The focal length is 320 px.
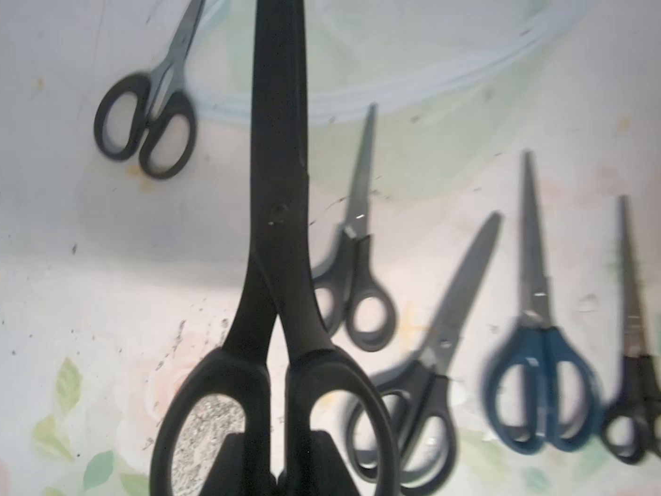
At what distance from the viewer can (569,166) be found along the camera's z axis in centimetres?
22.4

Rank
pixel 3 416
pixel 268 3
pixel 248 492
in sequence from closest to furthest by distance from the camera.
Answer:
pixel 248 492
pixel 268 3
pixel 3 416

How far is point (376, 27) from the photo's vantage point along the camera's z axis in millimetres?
202

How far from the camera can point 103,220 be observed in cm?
17.2

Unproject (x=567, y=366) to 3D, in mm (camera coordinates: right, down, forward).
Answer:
(143, 69, 224)

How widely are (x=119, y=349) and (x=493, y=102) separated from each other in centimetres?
27.0

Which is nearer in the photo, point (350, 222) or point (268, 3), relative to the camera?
point (268, 3)

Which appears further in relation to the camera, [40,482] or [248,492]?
[40,482]

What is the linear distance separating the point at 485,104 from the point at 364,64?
0.078 meters

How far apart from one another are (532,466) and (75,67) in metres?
0.365

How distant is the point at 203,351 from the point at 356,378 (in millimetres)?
127

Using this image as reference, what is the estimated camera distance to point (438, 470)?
0.687 feet

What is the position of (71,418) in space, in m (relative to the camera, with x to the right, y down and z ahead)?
(-0.160, 0.099, 0.168)

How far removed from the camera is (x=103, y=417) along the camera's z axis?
0.563 ft

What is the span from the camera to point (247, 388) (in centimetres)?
8.5

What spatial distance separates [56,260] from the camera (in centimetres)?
16.7

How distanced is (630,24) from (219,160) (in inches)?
10.28

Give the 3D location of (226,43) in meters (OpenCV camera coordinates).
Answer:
(-0.065, -0.116, 0.185)

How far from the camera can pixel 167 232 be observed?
179 millimetres

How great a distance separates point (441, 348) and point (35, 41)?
0.305 metres

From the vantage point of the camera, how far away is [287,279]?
87mm

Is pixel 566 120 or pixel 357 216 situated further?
pixel 566 120

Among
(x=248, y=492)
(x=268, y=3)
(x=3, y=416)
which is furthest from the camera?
(x=3, y=416)
